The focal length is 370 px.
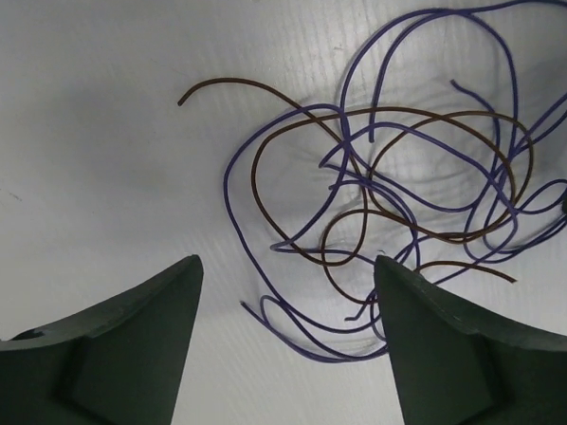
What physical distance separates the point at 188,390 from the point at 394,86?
0.202 metres

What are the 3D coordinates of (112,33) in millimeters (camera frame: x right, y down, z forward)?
(-66, -69, 144)

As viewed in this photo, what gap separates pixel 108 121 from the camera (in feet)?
0.513

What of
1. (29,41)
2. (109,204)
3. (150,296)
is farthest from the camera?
(109,204)

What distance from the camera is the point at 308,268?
0.195 meters

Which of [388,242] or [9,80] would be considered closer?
[9,80]

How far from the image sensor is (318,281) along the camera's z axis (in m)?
0.198

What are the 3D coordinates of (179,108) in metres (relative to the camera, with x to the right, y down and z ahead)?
(-0.044, -0.043, 0.157)

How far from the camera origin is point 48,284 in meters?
0.183

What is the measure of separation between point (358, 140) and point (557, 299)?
16.5cm

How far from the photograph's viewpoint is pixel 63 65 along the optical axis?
0.481 feet

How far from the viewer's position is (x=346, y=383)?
231 millimetres

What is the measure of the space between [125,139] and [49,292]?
90 millimetres

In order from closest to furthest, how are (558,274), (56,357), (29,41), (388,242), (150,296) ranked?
1. (56,357)
2. (150,296)
3. (29,41)
4. (388,242)
5. (558,274)

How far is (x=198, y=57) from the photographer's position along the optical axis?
150 millimetres

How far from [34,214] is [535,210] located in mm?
247

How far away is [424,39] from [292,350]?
17.3cm

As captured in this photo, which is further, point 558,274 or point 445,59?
point 558,274

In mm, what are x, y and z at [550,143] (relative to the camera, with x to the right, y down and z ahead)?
(130, -34, 180)

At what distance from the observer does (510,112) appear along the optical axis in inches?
6.79

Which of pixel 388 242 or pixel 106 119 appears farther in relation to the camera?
pixel 388 242

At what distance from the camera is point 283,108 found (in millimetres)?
162

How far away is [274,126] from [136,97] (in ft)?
0.191
